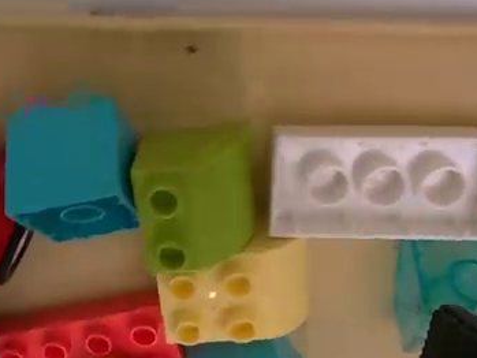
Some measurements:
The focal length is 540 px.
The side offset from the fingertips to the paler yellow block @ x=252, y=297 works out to 2.4 centimetres right.
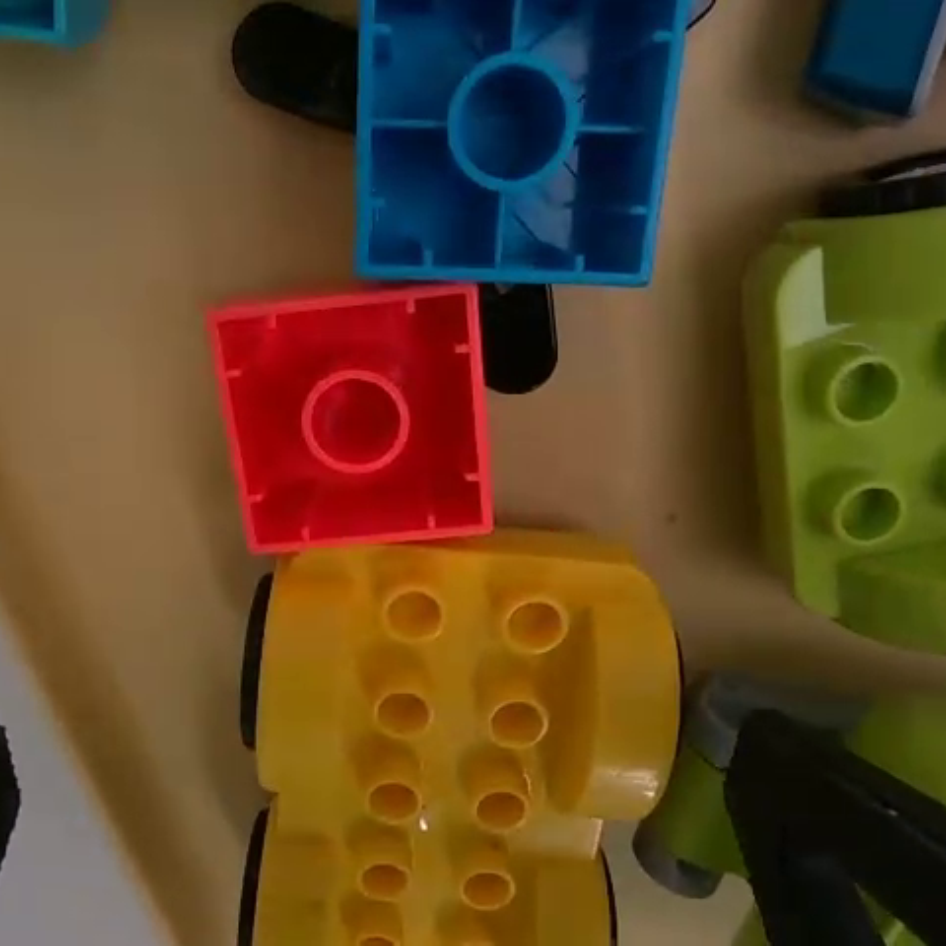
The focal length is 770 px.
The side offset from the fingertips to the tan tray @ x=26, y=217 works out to 5.1 centimetres left.
